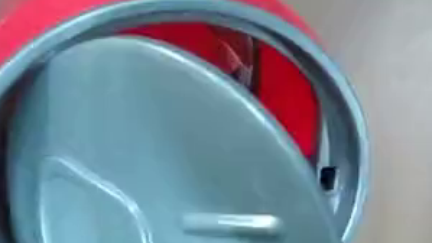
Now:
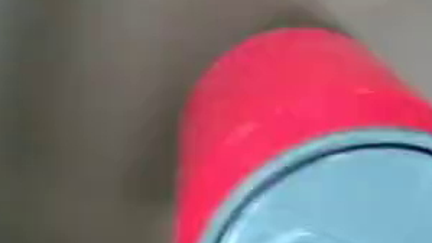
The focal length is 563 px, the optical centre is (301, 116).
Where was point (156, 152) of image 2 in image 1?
out of view
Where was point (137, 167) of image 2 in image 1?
out of view
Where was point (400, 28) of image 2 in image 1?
out of view
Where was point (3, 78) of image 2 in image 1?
out of view
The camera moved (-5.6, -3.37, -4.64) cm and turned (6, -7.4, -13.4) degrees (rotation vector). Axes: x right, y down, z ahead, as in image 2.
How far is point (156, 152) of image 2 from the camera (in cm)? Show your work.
In image 1: out of view, so can't triangulate
Depth by eye: about 44.2 cm
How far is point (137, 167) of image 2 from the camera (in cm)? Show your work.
In image 1: out of view, so can't triangulate
Depth by eye: about 44.3 cm
